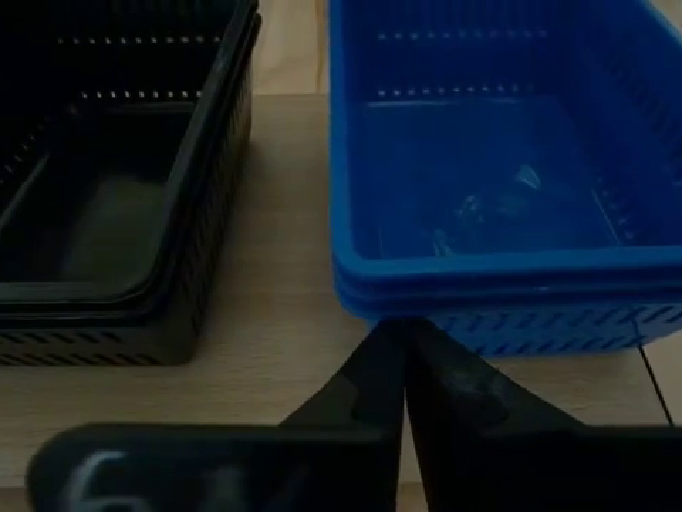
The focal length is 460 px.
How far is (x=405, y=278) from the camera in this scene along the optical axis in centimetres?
9.7

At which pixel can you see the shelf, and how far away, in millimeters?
(273,286), 188 millimeters

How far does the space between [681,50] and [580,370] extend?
112mm

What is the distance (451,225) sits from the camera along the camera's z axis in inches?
7.62

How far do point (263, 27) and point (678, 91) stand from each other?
35.5cm

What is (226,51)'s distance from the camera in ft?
0.55

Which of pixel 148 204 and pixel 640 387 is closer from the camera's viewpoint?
pixel 640 387

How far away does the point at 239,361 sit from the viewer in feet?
0.55

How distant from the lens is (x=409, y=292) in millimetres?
100

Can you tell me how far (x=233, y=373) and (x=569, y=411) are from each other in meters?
0.12

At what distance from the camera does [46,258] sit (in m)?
0.19

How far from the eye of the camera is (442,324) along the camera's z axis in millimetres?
117

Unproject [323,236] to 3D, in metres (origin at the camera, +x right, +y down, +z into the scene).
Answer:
(-0.008, -0.008, 0.203)

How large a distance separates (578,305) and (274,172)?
0.532 ft

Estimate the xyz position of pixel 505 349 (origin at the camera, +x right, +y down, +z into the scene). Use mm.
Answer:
(55, 31, 150)

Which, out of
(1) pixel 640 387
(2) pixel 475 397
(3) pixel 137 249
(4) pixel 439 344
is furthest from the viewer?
(3) pixel 137 249

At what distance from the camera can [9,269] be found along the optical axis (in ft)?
0.62
